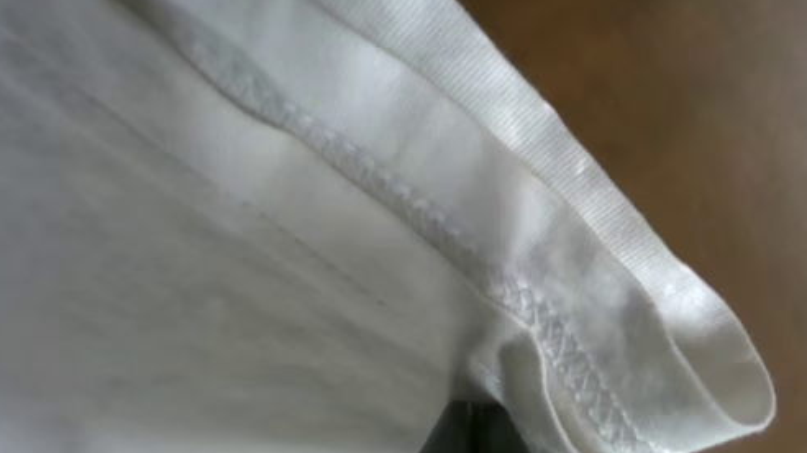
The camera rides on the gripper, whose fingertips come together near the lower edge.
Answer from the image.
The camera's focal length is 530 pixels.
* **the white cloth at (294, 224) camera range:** 3 inches
